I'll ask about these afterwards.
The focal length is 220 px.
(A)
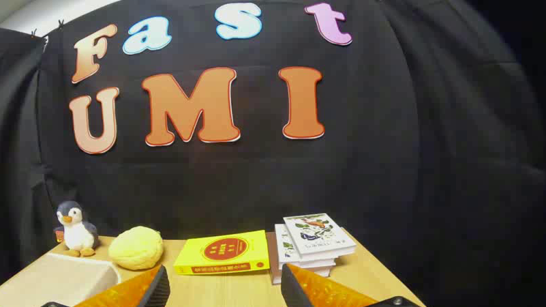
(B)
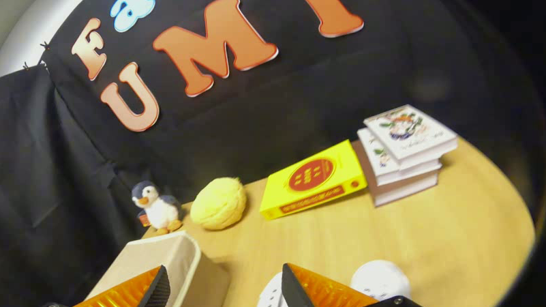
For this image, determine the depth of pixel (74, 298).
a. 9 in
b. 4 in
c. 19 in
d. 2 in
c
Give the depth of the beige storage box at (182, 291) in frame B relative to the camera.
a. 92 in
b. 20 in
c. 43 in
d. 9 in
d
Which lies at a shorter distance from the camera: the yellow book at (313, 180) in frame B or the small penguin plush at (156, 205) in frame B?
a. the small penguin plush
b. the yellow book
b
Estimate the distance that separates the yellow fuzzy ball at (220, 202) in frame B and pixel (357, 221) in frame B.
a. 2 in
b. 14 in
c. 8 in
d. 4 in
b
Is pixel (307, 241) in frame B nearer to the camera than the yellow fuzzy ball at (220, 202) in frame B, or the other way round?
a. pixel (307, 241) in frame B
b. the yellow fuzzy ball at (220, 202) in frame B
a
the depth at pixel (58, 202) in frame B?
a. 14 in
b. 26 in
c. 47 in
b
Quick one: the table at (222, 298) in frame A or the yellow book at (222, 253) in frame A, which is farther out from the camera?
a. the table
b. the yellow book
b
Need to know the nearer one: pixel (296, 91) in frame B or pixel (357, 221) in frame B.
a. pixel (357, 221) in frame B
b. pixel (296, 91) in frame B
a
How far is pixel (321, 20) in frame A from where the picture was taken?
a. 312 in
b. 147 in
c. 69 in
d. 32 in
d
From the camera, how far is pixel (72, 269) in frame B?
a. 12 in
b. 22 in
b
